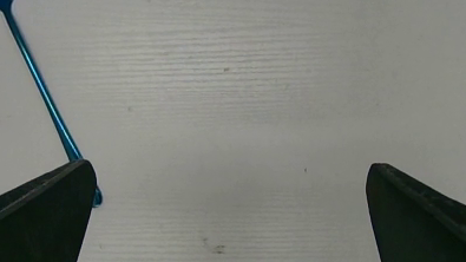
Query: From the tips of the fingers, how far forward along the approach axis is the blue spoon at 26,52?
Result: 0.158 m
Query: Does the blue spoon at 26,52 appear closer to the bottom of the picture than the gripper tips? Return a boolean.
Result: false
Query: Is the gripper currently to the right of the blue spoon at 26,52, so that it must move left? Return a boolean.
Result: true
